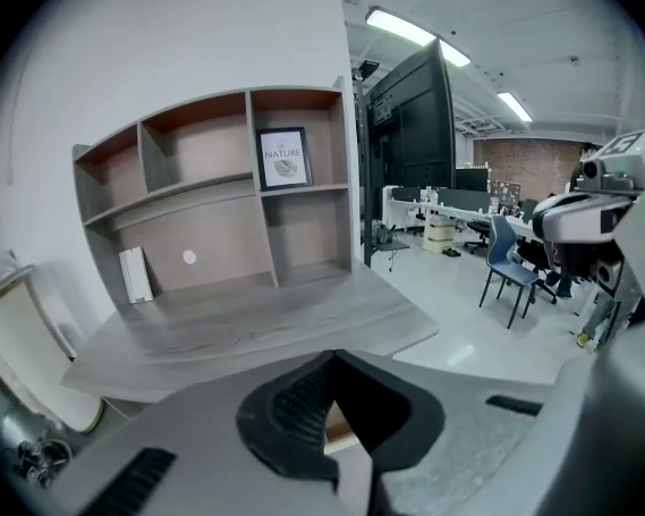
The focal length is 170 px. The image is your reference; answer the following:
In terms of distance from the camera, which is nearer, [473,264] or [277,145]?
[277,145]

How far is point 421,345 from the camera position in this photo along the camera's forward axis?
1.02m

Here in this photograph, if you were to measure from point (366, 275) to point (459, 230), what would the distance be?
4203 mm

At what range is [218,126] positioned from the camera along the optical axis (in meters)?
0.42

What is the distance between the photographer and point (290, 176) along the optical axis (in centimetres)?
50.5

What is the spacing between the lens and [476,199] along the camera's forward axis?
1605mm

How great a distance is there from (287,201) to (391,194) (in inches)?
135.00

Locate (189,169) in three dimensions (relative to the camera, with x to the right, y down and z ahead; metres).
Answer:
(-0.426, -0.288, 0.445)

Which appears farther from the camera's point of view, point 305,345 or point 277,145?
point 277,145

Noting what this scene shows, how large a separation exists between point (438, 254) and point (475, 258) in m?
0.65

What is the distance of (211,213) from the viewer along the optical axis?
0.52 meters

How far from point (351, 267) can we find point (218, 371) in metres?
0.47

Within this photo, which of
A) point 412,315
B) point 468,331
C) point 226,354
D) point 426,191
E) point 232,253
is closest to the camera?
point 226,354

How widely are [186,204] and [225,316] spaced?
1.273 feet

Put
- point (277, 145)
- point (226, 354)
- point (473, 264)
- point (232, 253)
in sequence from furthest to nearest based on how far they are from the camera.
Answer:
1. point (473, 264)
2. point (232, 253)
3. point (277, 145)
4. point (226, 354)

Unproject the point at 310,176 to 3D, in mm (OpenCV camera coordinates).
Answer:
(-41, -260, 519)

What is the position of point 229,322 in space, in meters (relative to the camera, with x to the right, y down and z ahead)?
(-0.232, 0.158, 0.380)

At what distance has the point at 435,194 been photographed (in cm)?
233.9

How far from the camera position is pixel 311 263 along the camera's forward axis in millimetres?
671

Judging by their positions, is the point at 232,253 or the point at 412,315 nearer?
the point at 412,315

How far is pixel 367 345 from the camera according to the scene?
0.29 metres

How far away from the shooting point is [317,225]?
2.058 feet

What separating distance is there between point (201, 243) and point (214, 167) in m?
0.26
